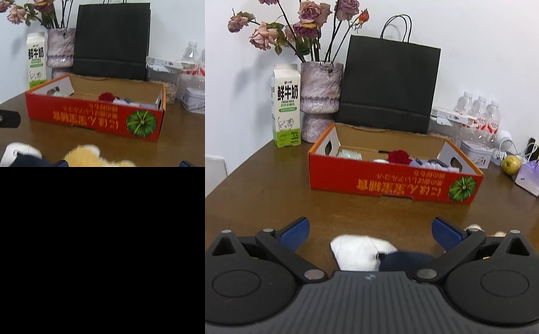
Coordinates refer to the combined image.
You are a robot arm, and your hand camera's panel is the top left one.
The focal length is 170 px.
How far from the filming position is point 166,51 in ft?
1.95

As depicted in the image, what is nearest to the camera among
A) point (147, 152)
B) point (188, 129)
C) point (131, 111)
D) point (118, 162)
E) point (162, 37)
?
point (118, 162)

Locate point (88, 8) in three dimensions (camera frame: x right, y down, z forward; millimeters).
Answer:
(-54, -265, 552)

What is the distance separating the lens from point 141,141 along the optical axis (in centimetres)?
31.3

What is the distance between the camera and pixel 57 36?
58.4 cm

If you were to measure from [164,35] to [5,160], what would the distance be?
60.7 cm

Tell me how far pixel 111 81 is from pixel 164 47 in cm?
24.1

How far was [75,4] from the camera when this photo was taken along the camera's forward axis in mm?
669

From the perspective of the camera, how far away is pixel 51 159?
25.7 centimetres

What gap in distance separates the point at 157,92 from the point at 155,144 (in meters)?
0.23

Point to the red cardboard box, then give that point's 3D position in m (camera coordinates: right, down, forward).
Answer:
(96,116), at (-0.012, 0.067, 0.337)

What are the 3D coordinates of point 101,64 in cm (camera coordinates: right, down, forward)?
(-0.6, -6.5, 56.6)

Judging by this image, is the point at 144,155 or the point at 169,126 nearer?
the point at 144,155

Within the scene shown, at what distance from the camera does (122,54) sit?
1.761ft

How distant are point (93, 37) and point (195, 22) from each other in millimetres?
372

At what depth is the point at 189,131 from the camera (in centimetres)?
35.0

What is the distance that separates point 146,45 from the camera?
49.9 centimetres

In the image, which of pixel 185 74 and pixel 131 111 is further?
pixel 185 74
